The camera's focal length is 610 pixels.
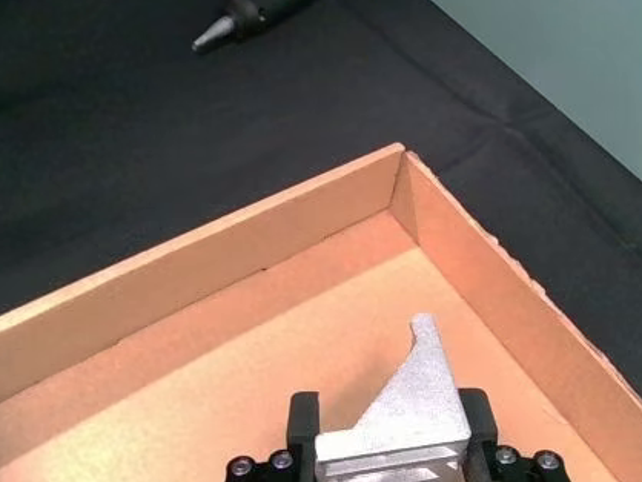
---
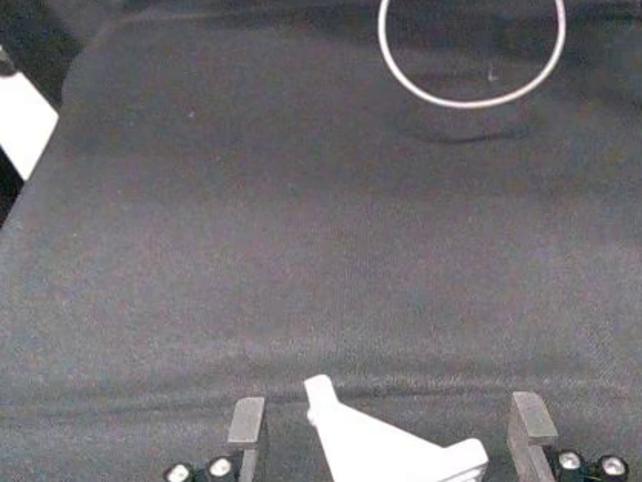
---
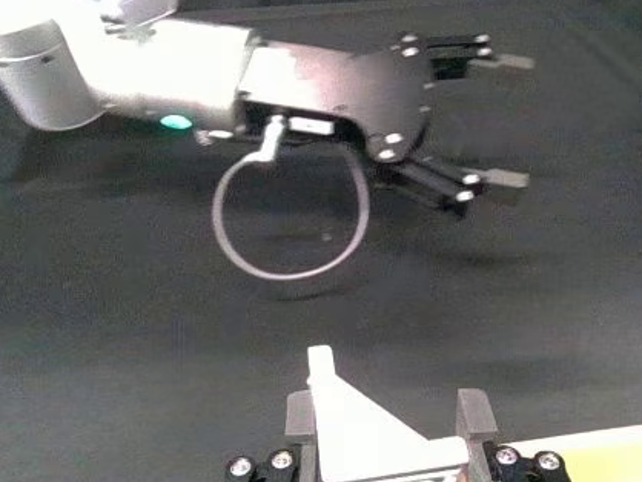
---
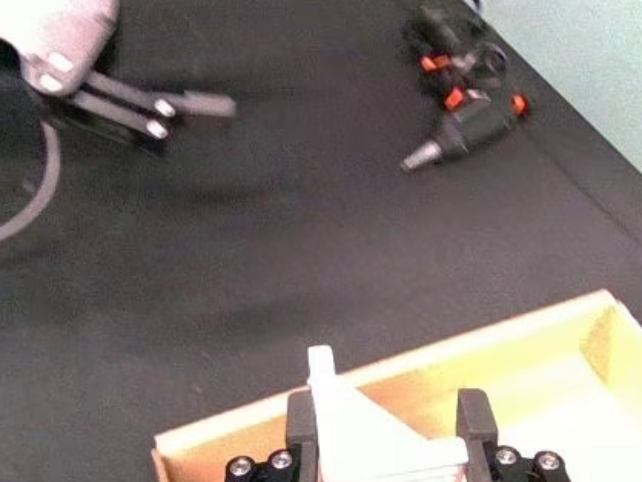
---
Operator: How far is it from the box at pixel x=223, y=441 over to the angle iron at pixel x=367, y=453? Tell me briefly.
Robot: ~3.3 inches
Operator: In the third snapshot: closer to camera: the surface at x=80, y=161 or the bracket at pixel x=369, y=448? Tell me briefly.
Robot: The bracket at pixel x=369, y=448.
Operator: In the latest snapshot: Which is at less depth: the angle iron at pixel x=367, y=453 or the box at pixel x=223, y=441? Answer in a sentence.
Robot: The nearer one is the angle iron.
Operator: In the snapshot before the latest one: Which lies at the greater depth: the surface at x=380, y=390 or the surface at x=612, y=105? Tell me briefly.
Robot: the surface at x=612, y=105
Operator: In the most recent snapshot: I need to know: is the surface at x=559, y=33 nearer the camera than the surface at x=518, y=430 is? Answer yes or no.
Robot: No
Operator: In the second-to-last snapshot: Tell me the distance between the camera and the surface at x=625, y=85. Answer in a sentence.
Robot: I'd say 20.8 inches.
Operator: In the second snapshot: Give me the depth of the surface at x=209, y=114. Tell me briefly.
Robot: About 12.5 inches.
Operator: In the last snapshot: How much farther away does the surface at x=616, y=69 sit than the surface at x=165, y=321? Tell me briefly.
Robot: Around 17.0 inches deeper.
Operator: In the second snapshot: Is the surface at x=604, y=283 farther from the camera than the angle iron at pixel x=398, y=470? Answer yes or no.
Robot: Yes
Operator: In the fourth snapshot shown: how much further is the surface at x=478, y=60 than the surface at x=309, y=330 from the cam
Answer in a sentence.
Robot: The surface at x=478, y=60 sits 3.6 inches further back.
